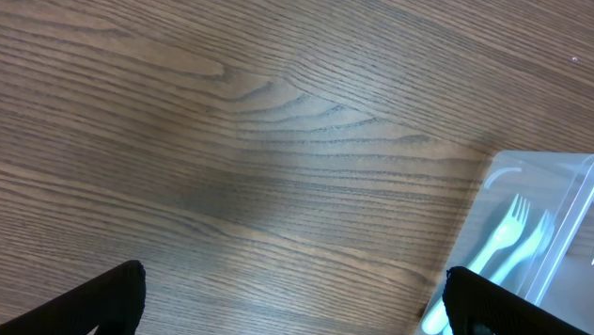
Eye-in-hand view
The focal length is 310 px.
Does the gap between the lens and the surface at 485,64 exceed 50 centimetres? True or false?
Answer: false
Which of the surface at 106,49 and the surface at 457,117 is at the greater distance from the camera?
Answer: the surface at 457,117
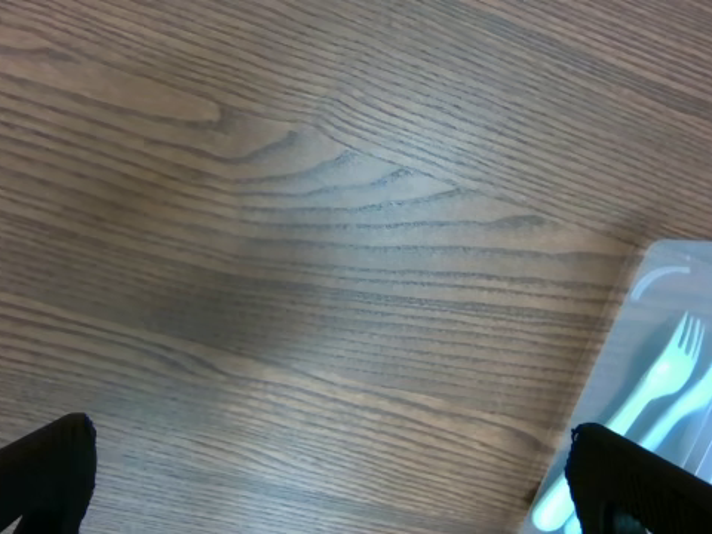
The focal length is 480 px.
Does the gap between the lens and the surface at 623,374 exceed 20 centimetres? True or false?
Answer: true
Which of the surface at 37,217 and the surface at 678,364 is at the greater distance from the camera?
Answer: the surface at 678,364
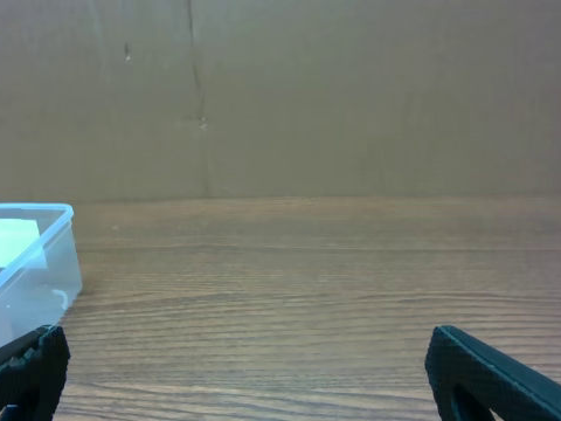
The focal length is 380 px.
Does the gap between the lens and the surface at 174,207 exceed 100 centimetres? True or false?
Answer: false
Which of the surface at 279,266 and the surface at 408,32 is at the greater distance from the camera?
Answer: the surface at 408,32
